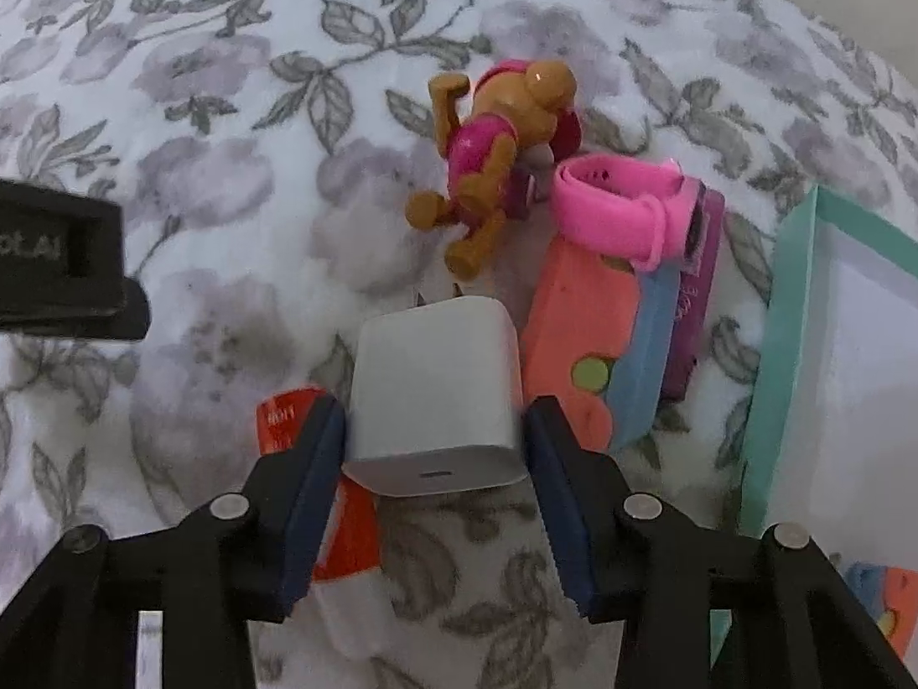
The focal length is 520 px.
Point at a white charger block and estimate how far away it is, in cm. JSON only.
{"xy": [436, 393], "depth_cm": 10.6}
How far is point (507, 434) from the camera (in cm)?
10.0
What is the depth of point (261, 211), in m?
0.180
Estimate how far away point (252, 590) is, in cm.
6.1
